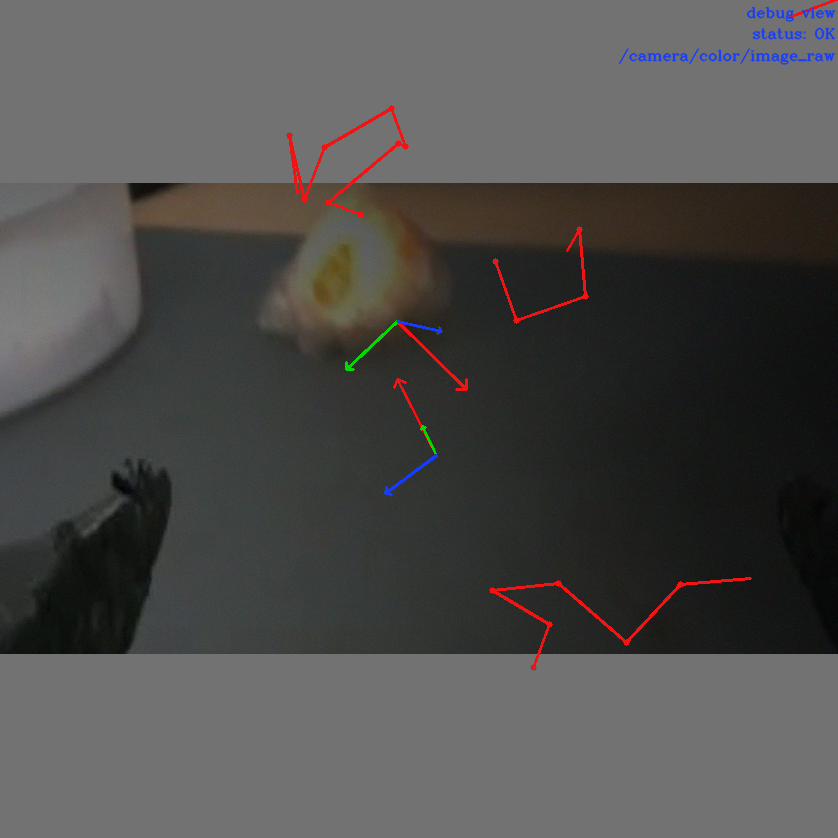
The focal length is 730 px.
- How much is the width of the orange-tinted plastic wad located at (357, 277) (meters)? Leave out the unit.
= 0.077
